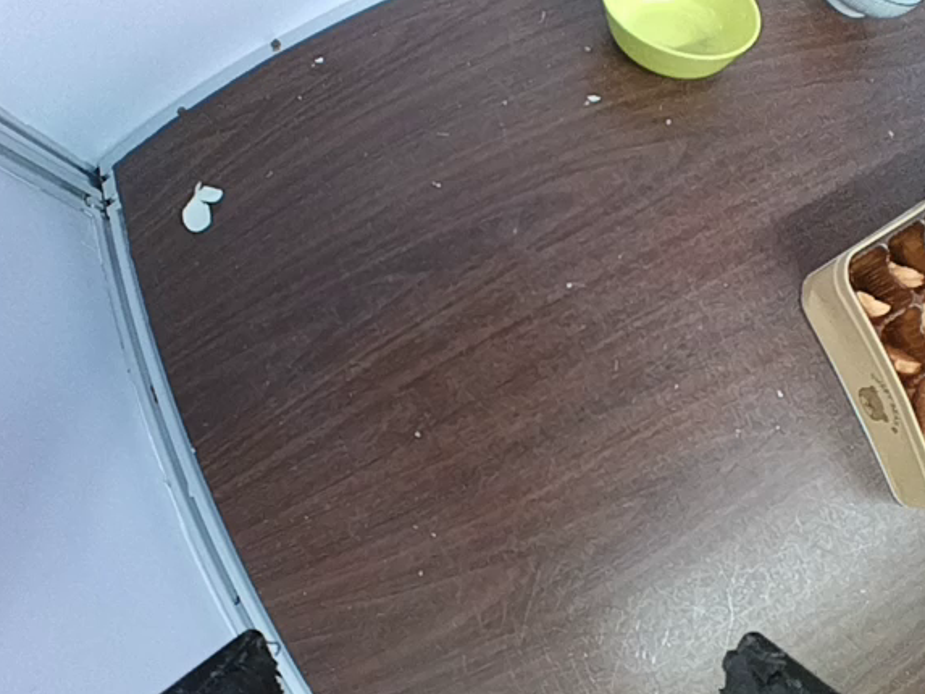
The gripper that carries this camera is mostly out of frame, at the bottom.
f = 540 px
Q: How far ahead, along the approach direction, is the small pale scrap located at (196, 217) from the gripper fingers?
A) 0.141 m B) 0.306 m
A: B
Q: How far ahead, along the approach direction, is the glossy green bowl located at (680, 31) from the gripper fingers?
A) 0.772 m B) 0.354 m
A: B
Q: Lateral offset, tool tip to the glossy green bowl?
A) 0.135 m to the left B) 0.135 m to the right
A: B
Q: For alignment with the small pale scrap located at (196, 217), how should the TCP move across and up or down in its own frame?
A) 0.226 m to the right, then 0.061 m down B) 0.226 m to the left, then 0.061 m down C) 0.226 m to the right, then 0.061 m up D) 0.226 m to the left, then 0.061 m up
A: D
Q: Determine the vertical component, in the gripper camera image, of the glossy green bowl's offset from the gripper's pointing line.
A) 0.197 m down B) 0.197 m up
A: B
